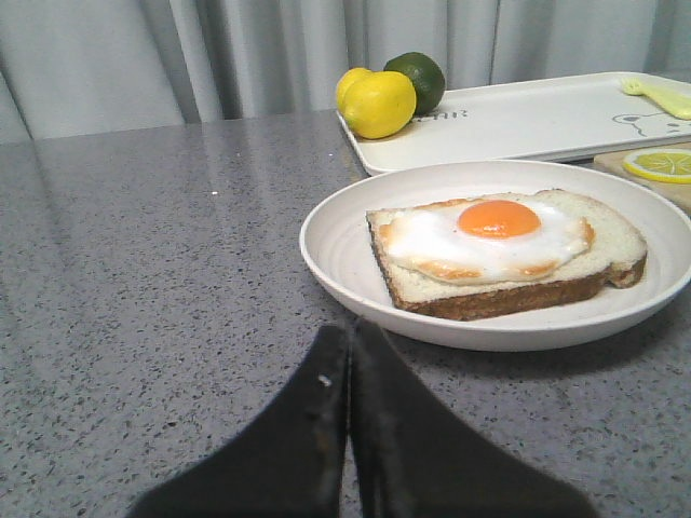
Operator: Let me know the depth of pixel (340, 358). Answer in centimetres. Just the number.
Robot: 10.3
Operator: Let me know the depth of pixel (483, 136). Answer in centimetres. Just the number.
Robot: 51.4
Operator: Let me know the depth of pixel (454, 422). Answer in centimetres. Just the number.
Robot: 7.8
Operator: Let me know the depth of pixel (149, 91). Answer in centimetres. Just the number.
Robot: 66.3
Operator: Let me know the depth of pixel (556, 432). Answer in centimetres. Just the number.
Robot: 18.8
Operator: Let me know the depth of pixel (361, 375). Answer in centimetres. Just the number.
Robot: 9.7
